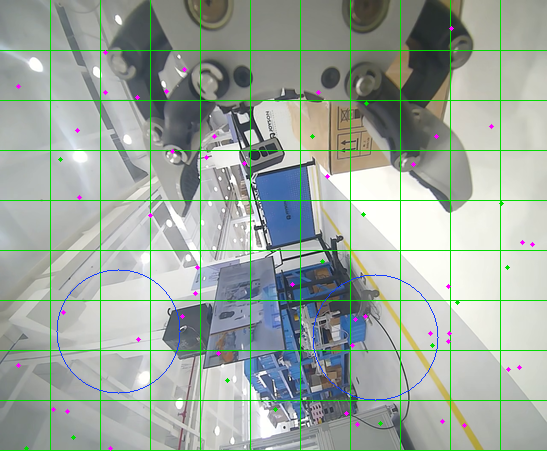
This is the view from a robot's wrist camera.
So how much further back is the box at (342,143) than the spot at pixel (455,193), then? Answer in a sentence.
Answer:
Relative to the camera, the box at (342,143) is deeper than the spot at pixel (455,193) by 0.6 feet.
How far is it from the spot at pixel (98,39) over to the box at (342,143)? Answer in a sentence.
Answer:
The actual distance between the spot at pixel (98,39) and the box at (342,143) is close to 21.8 feet.
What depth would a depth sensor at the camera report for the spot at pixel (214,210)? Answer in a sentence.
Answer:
The camera is separated from the spot at pixel (214,210) by 19.6 feet.
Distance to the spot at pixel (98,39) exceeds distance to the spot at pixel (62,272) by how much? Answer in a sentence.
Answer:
The distance from the camera to the spot at pixel (98,39) exceeds that to the spot at pixel (62,272) by 2.4 feet.
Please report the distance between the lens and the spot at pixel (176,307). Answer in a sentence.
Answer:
Seen from the camera, the spot at pixel (176,307) lies at a depth of 10.8 feet.
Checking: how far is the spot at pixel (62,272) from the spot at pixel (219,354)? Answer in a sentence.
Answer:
The Euclidean distance from the spot at pixel (62,272) to the spot at pixel (219,354) measures 10.8 feet.
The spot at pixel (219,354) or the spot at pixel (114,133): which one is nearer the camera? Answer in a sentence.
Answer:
Between the spot at pixel (219,354) and the spot at pixel (114,133), the one closer to the camera is the spot at pixel (219,354).
